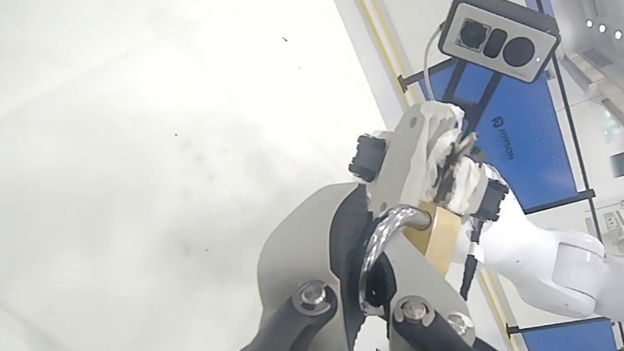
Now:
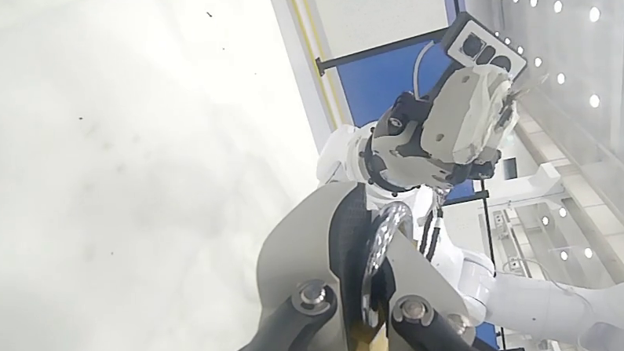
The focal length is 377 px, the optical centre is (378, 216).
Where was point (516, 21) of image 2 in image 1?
[609, 5]
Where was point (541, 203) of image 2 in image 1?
out of view
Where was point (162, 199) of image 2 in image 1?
[245, 206]
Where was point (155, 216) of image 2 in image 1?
[240, 221]
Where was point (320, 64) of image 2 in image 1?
[403, 81]
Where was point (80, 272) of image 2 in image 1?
[175, 269]
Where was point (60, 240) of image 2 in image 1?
[157, 242]
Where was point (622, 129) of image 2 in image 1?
out of view
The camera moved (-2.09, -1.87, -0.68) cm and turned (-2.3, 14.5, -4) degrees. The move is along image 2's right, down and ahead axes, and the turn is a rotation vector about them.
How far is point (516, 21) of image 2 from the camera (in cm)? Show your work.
Match in image 1: (609, 5)
Lens distortion: too large to triangulate
Estimated depth ~ 708.1 cm
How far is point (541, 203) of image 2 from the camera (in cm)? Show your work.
Match in image 1: out of view, so can't triangulate
Estimated depth ~ 646.4 cm
